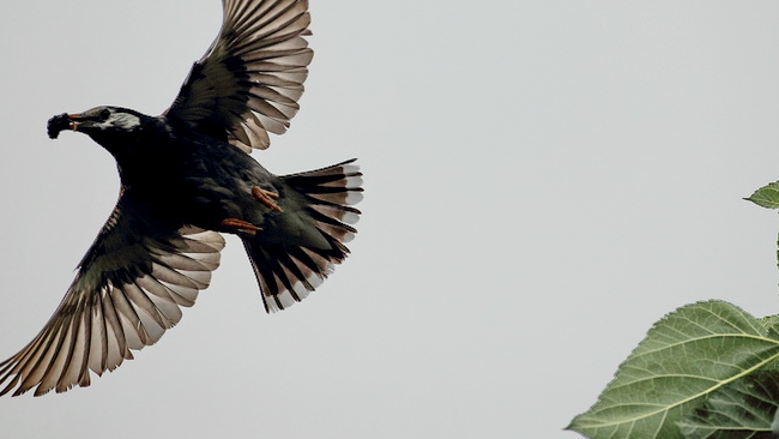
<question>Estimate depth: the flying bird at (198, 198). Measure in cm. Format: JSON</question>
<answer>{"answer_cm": 80}</answer>
